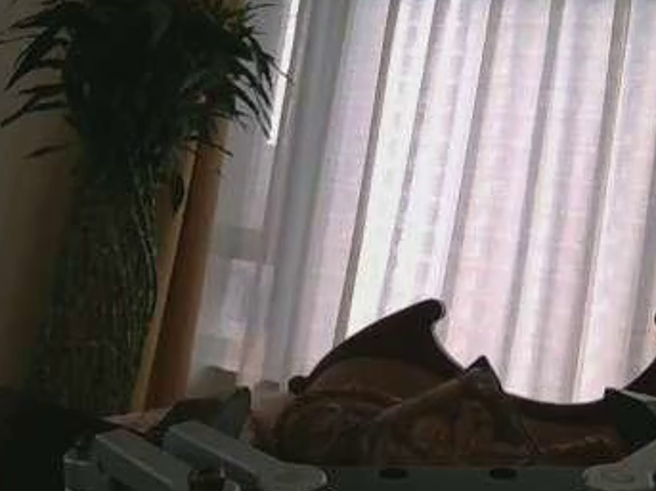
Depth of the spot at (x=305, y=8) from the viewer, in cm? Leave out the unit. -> 284.0
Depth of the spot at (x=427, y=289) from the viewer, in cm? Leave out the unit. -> 247.4
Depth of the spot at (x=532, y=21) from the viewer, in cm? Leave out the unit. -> 241.1
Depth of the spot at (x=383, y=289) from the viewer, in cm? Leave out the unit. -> 257.4
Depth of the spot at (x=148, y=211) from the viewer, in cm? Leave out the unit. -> 220.5
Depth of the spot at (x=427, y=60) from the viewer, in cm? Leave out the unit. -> 257.2
